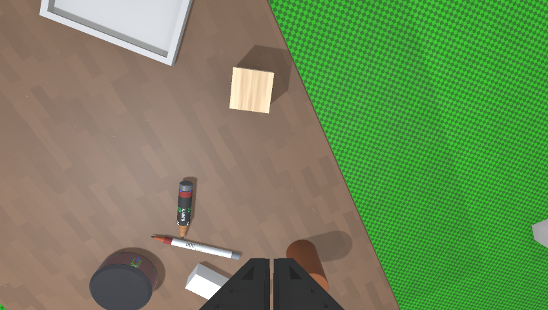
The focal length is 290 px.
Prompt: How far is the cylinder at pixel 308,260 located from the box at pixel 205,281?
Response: around 156 mm

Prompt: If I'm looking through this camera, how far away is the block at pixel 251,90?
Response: around 325 mm

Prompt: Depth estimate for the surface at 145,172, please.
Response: around 393 mm

